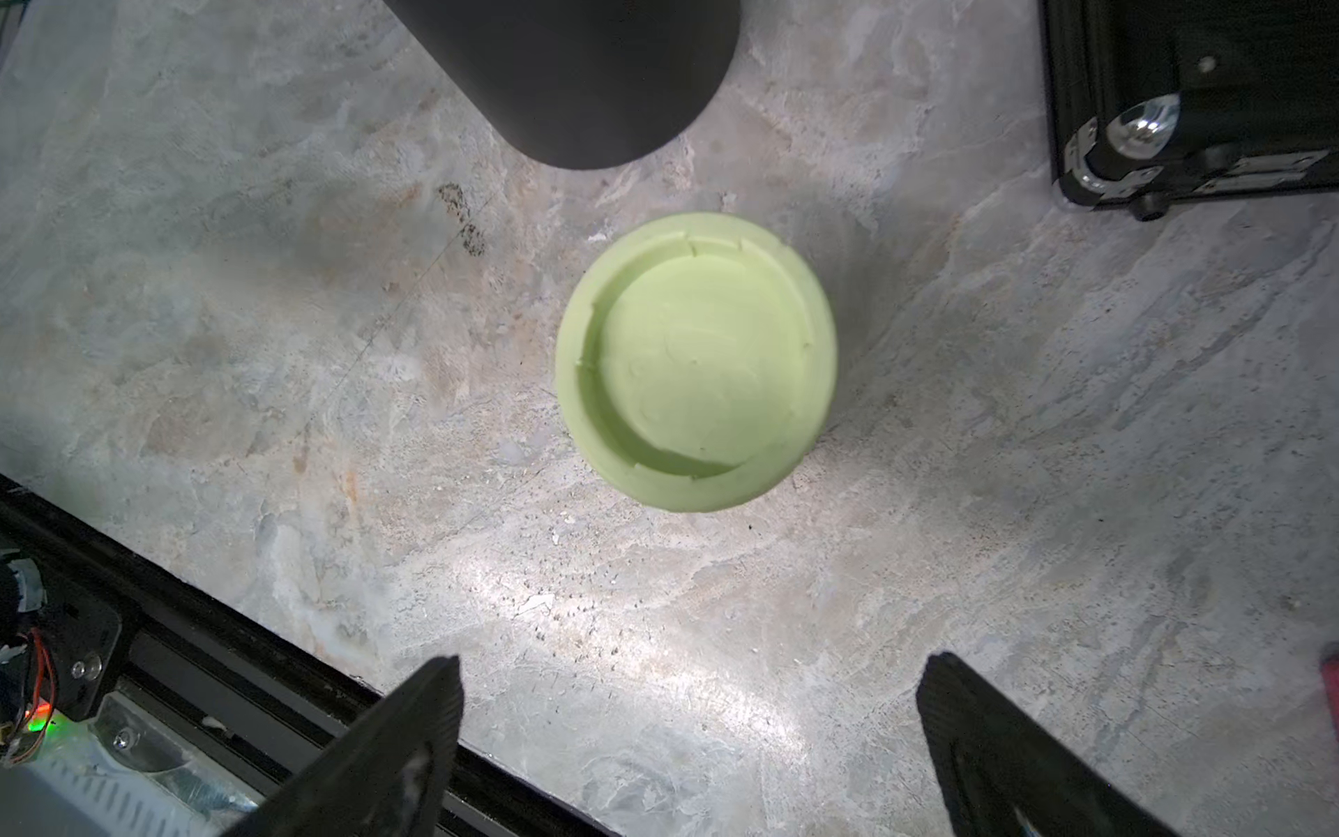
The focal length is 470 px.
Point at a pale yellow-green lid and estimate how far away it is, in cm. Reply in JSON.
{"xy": [694, 335], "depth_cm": 13.8}
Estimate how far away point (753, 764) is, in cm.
24.7
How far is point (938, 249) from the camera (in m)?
0.259
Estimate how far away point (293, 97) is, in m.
0.345
